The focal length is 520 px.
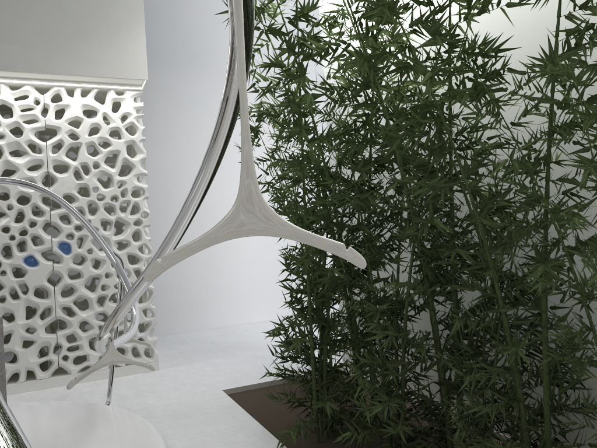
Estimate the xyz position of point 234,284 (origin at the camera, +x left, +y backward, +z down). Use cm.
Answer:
(105, -846, 99)

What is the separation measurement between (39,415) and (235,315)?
4.61 meters

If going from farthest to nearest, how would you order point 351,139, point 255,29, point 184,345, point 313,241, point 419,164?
1. point 184,345
2. point 351,139
3. point 255,29
4. point 419,164
5. point 313,241

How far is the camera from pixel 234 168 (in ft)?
28.1

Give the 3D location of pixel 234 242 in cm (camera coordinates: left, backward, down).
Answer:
(106, -849, 30)

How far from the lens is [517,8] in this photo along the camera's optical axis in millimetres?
3105

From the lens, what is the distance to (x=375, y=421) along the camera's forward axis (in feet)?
12.3

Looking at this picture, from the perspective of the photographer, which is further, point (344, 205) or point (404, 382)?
point (344, 205)

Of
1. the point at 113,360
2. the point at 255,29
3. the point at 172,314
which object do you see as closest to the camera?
the point at 113,360

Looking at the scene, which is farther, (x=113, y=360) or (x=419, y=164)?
(x=419, y=164)

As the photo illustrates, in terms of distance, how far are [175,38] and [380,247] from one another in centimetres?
636

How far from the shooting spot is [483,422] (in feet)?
9.17

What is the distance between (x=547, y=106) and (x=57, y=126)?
4658 millimetres

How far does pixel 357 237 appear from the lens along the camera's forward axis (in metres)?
3.56

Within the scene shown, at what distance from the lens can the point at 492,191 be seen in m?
2.55

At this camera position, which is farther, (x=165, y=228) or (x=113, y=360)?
(x=165, y=228)

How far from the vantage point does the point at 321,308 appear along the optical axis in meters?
3.60

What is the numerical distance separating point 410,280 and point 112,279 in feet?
12.0

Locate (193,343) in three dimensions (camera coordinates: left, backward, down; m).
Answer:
(1.44, -7.11, 1.64)

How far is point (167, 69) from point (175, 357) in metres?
4.53

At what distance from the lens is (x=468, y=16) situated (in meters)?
2.41

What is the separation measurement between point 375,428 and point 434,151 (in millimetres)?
1735

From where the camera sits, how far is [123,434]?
342 cm
